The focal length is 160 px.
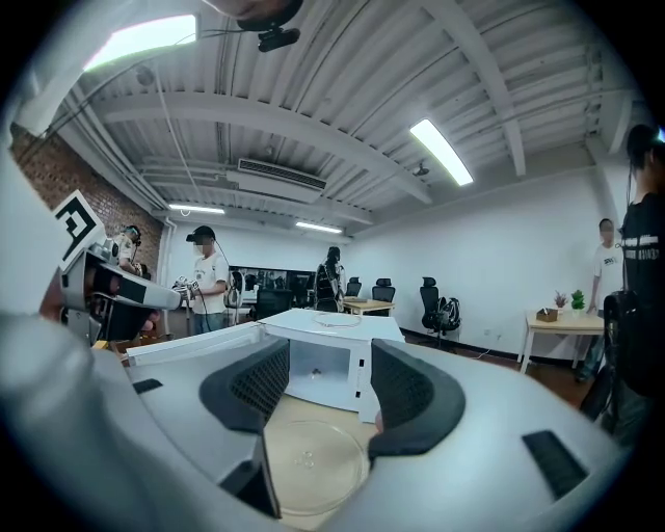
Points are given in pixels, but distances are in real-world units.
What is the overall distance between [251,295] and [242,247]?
2.033 meters

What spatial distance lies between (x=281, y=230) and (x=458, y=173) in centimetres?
400.1

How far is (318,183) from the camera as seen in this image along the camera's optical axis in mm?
2395

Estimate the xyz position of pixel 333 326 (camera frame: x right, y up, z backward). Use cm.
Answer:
(0.8, -19.0, -45.7)

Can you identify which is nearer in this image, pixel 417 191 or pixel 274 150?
pixel 274 150

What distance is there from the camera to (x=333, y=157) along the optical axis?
2.143m

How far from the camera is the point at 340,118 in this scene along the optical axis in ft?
4.791

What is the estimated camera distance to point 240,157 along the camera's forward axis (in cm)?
203.3

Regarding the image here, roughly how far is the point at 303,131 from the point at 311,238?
11.315 feet

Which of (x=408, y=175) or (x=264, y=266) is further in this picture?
(x=264, y=266)

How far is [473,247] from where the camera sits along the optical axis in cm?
196.3

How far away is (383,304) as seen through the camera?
250.0 cm

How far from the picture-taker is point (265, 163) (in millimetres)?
1985

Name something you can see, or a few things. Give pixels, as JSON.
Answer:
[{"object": "plate", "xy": [311, 461]}]

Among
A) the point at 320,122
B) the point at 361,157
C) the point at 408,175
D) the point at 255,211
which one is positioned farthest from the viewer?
the point at 255,211

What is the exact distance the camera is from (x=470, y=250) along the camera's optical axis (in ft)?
6.578

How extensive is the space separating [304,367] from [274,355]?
598mm

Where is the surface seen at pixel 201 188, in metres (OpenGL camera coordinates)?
(-2.635, 1.548, -2.478)
